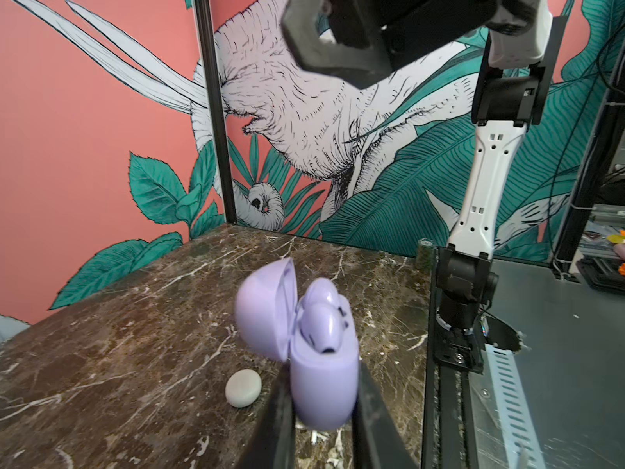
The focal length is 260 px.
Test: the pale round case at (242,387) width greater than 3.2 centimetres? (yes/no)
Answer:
yes
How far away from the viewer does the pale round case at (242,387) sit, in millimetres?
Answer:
I'd say 372 millimetres.
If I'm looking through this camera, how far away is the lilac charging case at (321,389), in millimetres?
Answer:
70 millimetres or so.
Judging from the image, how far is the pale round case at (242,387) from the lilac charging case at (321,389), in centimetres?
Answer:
Best guess: 36.5 centimetres.
